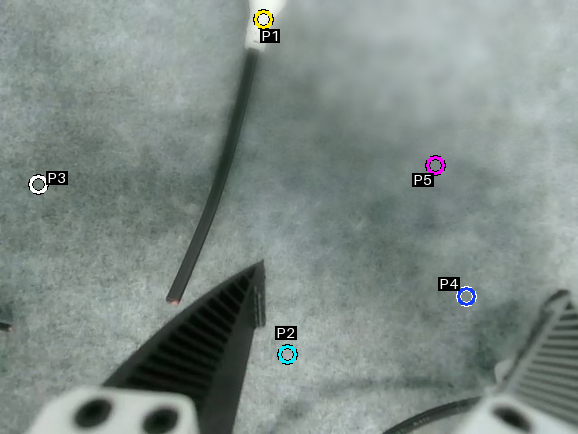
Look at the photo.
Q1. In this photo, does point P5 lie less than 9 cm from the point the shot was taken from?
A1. no

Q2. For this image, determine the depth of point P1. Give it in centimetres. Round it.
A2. 19

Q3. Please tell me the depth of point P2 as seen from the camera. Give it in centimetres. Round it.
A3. 19

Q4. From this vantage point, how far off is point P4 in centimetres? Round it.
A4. 19

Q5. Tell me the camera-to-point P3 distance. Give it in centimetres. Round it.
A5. 20

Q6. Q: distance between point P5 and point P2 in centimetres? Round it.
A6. 11

